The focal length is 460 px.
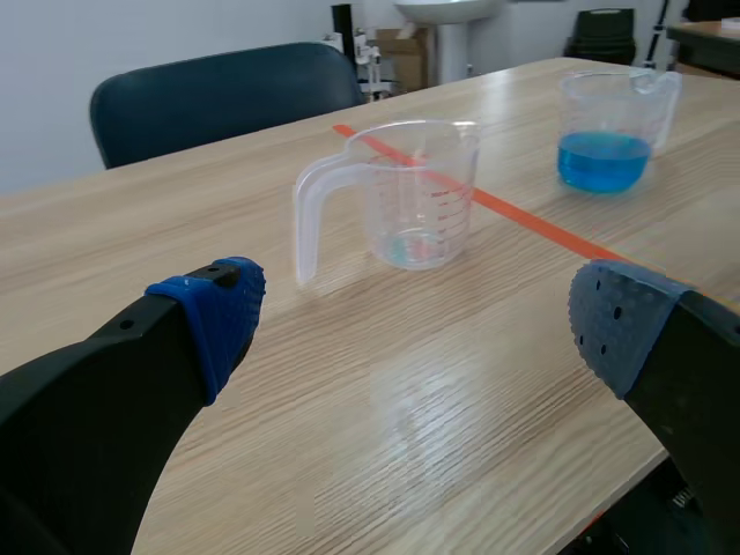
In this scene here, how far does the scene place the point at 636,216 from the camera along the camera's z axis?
1.230ft

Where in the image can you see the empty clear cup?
(415, 195)

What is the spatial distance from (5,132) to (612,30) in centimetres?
253.1

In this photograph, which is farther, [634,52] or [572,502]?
[634,52]

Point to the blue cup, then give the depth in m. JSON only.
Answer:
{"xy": [613, 117], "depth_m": 0.363}

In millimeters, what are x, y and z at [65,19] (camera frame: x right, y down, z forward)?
(-990, -857, 1446)

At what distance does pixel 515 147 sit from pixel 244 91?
18.48 inches

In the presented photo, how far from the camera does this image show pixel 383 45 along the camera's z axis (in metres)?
2.405

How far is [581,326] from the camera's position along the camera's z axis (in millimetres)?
113

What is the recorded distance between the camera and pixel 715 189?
0.405 m

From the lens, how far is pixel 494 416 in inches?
8.93

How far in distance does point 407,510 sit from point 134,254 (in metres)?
0.312

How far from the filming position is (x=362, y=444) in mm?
219

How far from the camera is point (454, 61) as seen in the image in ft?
7.797

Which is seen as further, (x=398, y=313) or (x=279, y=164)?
(x=279, y=164)

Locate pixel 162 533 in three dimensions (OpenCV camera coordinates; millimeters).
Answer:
(-90, 106, 191)

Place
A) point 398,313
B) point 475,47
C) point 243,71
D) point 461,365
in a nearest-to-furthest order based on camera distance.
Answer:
point 461,365, point 398,313, point 243,71, point 475,47

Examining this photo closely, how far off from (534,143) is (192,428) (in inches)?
18.30

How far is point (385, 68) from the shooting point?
2473 millimetres
